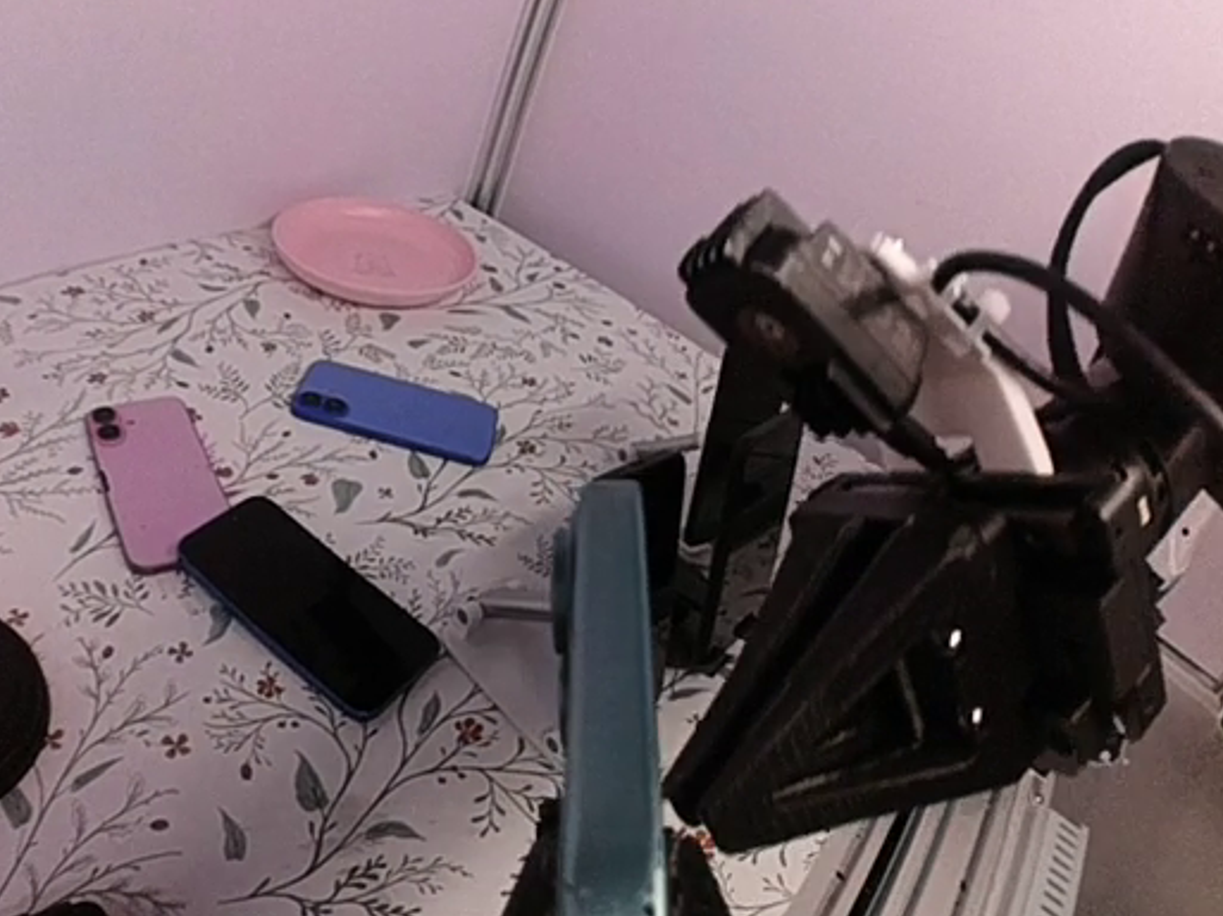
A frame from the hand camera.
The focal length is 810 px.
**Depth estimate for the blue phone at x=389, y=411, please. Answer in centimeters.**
56.4 centimeters

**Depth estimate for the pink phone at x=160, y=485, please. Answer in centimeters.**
43.2 centimeters

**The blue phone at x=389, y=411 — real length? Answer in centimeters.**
14.5 centimeters

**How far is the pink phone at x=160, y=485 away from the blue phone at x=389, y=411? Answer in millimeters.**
178 millimeters

